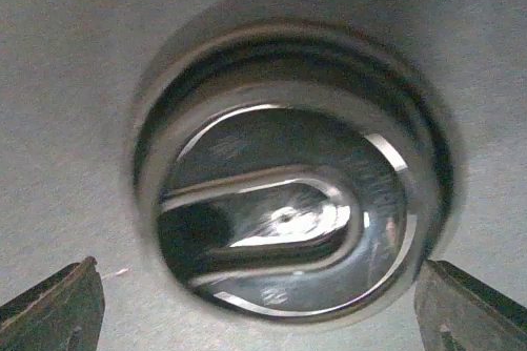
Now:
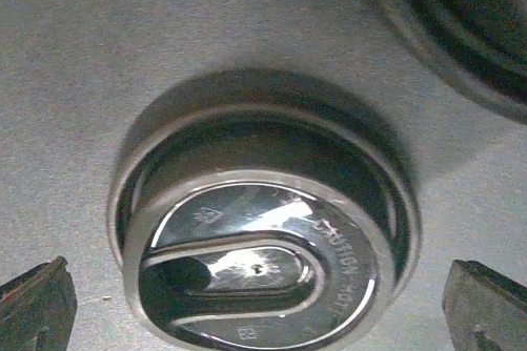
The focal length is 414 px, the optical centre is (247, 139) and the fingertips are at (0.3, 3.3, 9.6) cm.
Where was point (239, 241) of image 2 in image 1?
[263, 177]
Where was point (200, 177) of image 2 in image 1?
[219, 99]
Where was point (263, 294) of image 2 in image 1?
[291, 248]
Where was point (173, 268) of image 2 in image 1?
[193, 219]
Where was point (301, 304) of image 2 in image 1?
[333, 255]
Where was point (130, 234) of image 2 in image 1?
[146, 172]
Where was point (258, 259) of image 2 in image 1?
[284, 203]
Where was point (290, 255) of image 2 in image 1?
[319, 196]
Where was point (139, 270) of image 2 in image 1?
[157, 213]
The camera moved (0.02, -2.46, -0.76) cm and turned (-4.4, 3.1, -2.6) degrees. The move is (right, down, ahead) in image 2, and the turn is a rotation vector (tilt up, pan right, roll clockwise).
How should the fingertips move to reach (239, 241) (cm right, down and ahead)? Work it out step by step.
In image 1: (263, 177)
Lens distortion: small
Corrected for the turn = (263, 177) rotated by (4.4, -3.1, 2.6) degrees = (240, 145)
Parallax in y = 145 - 241 = -96 px
Pixels from centre = 145 - 139 = 6 px
Depth = (focal length * move down - pixels from centre * move ahead) / parallax = (414 * (-2.46) - 6 * (-0.76)) / (-96) = (-1018.44 - (-4.56)) / (-96) = -1013.88 / (-96) = 10.6 cm
Right of the camera = (x - centre x) * depth / focal length = (239 - 247) * 10.6 / 414 = -0.2 cm
Down from the camera = (y - centre y) * depth / focal length = (241 - 139) * 10.6 / 414 = 2.6 cm
Offset = (right, down, depth) - fingertips = (-0.2, 2.6, 10.6) - (0.3, 3.3, 9.6) = (-0.5, -0.7, 1.0) cm
Would the fingertips close on that exact spot? maybe
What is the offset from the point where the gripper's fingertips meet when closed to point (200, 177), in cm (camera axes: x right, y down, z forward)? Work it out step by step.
In image 1: (219, 99)
Lens distortion: small
Corrected for the turn = (219, 99) rotated by (4.4, -3.1, 2.6) degrees = (199, 65)
Parallax in y = 65 - 177 = -112 px
Pixels from centre = 65 - 139 = -74 px
Depth = (focal length * move down - pixels from centre * move ahead) / parallax = (414 * (-2.46) - (-74) * (-0.76)) / (-112) = (-1018.44 - 56.24) / (-112) = -1074.68 / (-112) = 9.6 cm
Right of the camera = (x - centre x) * depth / focal length = (200 - 247) * 9.6 / 414 = -1.1 cm
Down from the camera = (y - centre y) * depth / focal length = (177 - 139) * 9.6 / 414 = 0.9 cm
Offset = (right, down, depth) - fingertips = (-1.1, 0.9, 9.6) - (0.3, 3.3, 9.6) = (-1.4, -2.4, 0.0) cm
Would the fingertips close on that exact spot? no
